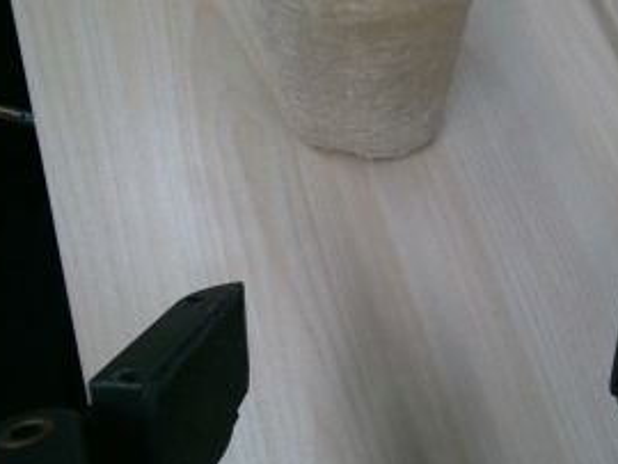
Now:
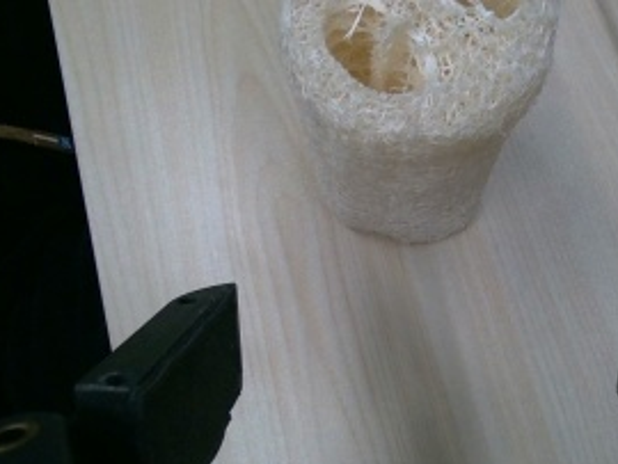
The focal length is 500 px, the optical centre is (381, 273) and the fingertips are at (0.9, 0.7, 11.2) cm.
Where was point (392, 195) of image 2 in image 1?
[349, 87]
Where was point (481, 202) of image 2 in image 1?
[444, 113]
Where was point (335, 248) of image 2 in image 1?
[298, 171]
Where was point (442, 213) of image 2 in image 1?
[404, 119]
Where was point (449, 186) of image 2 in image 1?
[407, 76]
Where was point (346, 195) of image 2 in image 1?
[303, 97]
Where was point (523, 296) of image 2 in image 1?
[497, 224]
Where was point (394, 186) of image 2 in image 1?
[349, 72]
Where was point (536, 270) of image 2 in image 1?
[504, 186]
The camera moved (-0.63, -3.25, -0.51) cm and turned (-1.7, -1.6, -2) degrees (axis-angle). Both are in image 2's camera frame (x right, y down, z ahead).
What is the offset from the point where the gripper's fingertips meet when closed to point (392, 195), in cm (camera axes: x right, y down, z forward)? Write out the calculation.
In image 1: (349, 87)
Lens distortion: small
Corrected for the turn = (349, 87) rotated by (1.7, 1.6, 2) degrees = (370, 69)
Disparity in y = 69 - 195 = -126 px
Pixels from centre = 69 - 273 = -204 px
Depth = (focal length * move down - pixels from centre * move ahead) / disparity = (500 * (-3.25) - (-204) * (-0.51)) / (-126) = (-1625 - 104.04) / (-126) = -1729.04 / (-126) = 13.7 cm
Right of the camera = (x - centre x) * depth / focal length = (392 - 381) * 13.7 / 500 = 0.3 cm
Down from the camera = (y - centre y) * depth / focal length = (195 - 273) * 13.7 / 500 = -2.1 cm
Offset = (right, down, depth) - fingertips = (0.3, -2.1, 13.7) - (0.9, 0.7, 11.2) = (-0.6, -2.8, 2.5) cm
Between the fingers? no
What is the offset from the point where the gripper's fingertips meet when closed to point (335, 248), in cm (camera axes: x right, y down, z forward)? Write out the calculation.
In image 1: (298, 171)
Lens distortion: small
Corrected for the turn = (298, 171) rotated by (1.7, 1.6, 2) degrees = (316, 153)
Disparity in y = 153 - 248 = -95 px
Pixels from centre = 153 - 273 = -120 px
Depth = (focal length * move down - pixels from centre * move ahead) / disparity = (500 * (-3.25) - (-120) * (-0.51)) / (-95) = (-1625 - 61.2) / (-95) = -1686.2 / (-95) = 17.7 cm
Right of the camera = (x - centre x) * depth / focal length = (335 - 381) * 17.7 / 500 = -1.6 cm
Down from the camera = (y - centre y) * depth / focal length = (248 - 273) * 17.7 / 500 = -0.9 cm
Offset = (right, down, depth) - fingertips = (-1.6, -0.9, 17.7) - (0.9, 0.7, 11.2) = (-2.5, -1.6, 6.5) cm
Between the fingers? no
